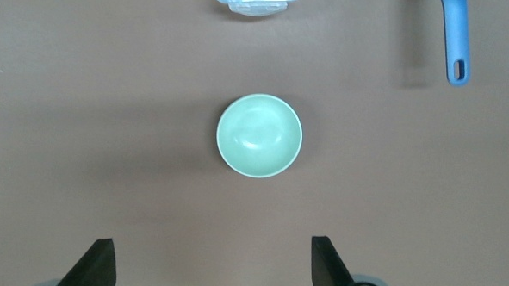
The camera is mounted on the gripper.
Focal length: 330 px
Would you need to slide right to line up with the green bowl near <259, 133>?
Yep.
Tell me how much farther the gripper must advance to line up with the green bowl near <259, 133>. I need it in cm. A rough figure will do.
40
